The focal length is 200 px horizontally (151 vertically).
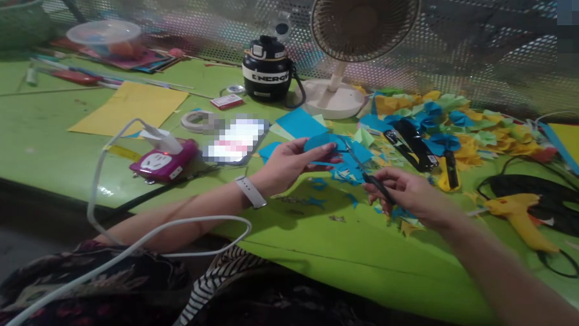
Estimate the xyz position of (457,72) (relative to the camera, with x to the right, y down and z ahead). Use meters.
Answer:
(0.632, -0.451, 0.701)

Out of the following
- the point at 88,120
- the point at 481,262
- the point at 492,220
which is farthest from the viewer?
the point at 88,120

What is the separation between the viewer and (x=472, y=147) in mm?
442

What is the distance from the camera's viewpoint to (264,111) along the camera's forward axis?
48.7 cm

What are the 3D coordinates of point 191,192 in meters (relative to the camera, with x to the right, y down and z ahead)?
(-0.158, 0.062, 0.333)

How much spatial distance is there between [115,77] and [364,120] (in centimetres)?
65.6

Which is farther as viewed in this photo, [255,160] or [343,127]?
[343,127]

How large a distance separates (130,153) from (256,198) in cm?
15.5

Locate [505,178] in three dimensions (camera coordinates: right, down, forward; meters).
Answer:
(0.454, 0.042, 0.413)

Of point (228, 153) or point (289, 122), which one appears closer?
point (228, 153)

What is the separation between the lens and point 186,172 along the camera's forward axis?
349 millimetres

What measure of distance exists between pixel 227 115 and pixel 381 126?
0.381 m

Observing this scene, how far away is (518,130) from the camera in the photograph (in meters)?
0.455

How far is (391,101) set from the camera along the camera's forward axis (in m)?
0.528

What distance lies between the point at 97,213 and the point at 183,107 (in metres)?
0.313

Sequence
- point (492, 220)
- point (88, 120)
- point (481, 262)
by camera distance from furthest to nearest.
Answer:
point (88, 120)
point (492, 220)
point (481, 262)

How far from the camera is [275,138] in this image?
433 millimetres

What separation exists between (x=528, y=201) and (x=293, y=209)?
41.2 centimetres

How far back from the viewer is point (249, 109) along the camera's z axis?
494 millimetres

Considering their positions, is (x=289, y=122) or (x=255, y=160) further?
(x=289, y=122)

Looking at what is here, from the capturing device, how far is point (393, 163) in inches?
16.21

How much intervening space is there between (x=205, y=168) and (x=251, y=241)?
176 mm

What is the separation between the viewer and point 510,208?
0.340 m
